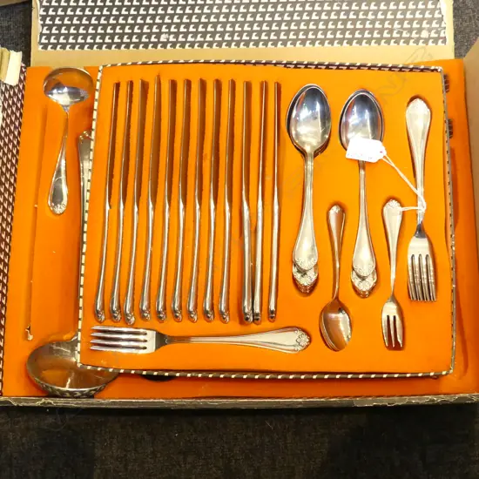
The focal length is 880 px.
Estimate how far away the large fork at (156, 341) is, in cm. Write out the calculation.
Edges: (90, 339), (310, 341)
True size parallel to the image plane ≈ 20.7 cm
Size in pixels = √((310 - 90)² + (341 - 339)²) = 220 px
Distance = focal length · true size / size in pixels = 880 · 20.7 / 220 = 82.8 cm
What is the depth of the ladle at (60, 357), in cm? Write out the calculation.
Edges: (78, 139), (105, 387)
True size parallel to the image plane ≈ 25.1 cm
Size in pixels = √((105 - 78)² + (387 - 139)²) = 249 px
Distance = focal length · true size / size in pixels = 880 · 25.1 / 249 = 88.7 cm
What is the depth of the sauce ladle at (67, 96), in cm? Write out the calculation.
Edges: (62, 67), (62, 213)
True size parallel to the image plane ≈ 15.4 cm
Size in pixels = 213 - 67 = 146 px
Distance = focal length · true size / size in pixels = 880 · 15.4 / 146 = 92.8 cm
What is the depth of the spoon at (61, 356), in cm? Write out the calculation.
Edges: (79, 137), (108, 384)
True size parallel to the image plane ≈ 25.0 cm
Size in pixels = √((108 - 79)² + (384 - 137)²) = 249 px
Distance = focal length · true size / size in pixels = 880 · 25.0 / 249 = 88.4 cm
